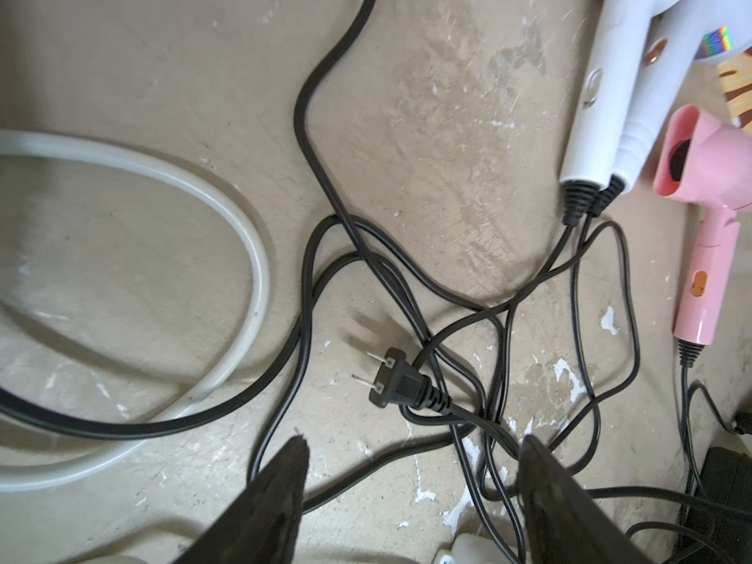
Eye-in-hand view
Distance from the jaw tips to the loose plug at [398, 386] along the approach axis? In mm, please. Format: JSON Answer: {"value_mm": 56}
